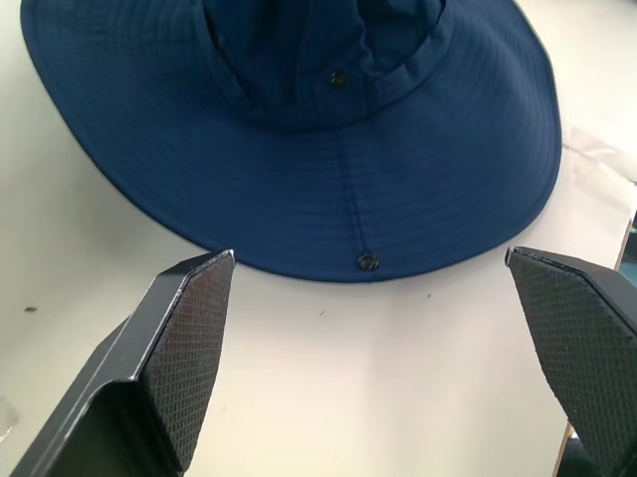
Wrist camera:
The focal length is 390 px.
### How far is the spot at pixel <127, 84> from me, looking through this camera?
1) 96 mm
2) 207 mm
2)

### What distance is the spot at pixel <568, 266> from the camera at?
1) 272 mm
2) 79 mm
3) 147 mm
2)

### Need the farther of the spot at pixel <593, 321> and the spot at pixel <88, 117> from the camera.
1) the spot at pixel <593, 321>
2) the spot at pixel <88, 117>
2)

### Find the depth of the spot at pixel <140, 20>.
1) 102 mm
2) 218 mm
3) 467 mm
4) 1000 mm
2)

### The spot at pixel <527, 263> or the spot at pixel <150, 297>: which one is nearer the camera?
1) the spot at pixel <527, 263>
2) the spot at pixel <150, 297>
2)

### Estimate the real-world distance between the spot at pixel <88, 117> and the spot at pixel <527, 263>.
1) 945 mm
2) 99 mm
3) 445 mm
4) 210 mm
4)

